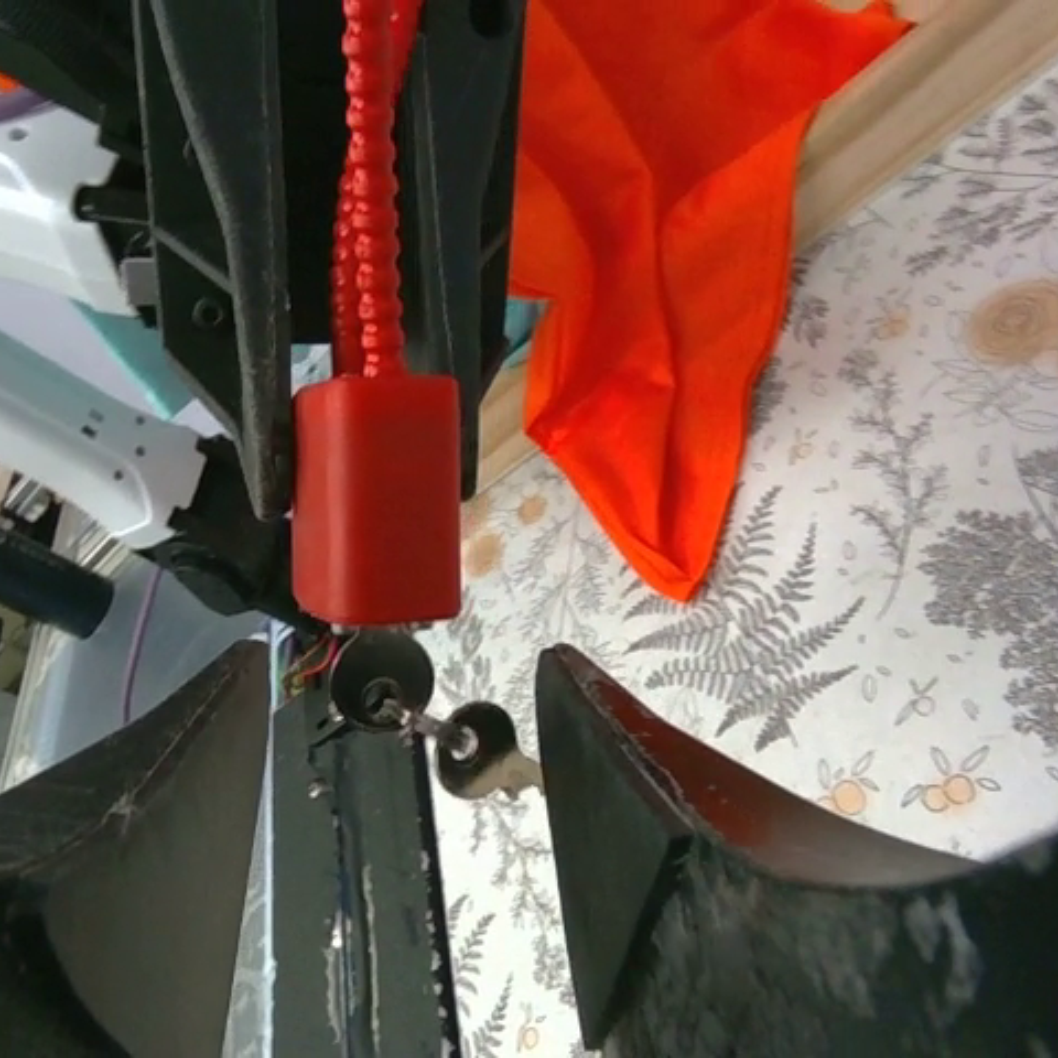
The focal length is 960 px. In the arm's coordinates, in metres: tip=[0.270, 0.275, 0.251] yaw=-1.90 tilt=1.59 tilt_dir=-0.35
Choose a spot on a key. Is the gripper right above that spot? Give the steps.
Key: pixel (466, 746)
Where the gripper would land: (1003, 985)
Error right in the image ≈ 0.014 m, after correcting for the viewing angle (in raw pixels, the point is left of the landing spot)
Error up in the image ≈ -0.022 m, after correcting for the viewing angle (in raw pixels, the point is above the landing spot)
Image right, in the arm's axes = (cos(yaw), sin(yaw)) = (cos(-1.90), sin(-1.90)) = (-0.323, -0.946)
Image up, in the arm's axes = (-sin(yaw), cos(yaw)) = (0.946, -0.323)
Move = error right * image right + error up * image up = 0.014 * (-0.323, -0.946) + (-0.022) * (0.946, -0.323) = (-0.025, -0.006) m
Goal = tip + move = (0.270, 0.275) + (-0.025, -0.006) = (0.245, 0.269) m
Length of the move = sqrt((-0.025)^2 + (-0.006)^2) = 0.026 m
Lined up (within 0.02 m)? 0.026 >= 0.02, so no
